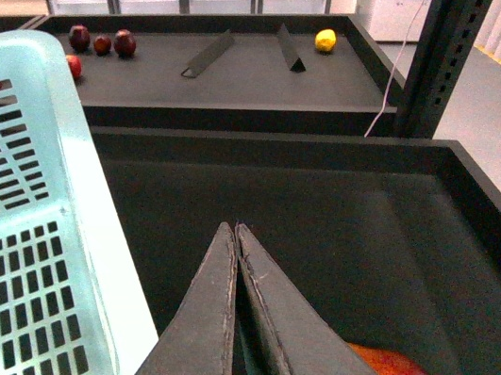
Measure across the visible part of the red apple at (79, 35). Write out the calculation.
Real size ≈ 9.5 cm
Edges: (79, 24), (79, 52)
Apparent size = 52 - 24 = 28 px
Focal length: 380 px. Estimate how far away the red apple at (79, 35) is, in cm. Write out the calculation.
Distance from the camera = focal length * real size / apparent size = 380 * 9.5 / 28 = 128.9 cm
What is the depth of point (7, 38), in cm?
28.5
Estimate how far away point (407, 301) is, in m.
0.54
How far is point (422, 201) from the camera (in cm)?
71.0
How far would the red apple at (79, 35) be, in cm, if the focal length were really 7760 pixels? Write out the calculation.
Distance from the camera = focal length * real size / apparent size = 7760 * 9.5 / 28 = 2632.9 cm
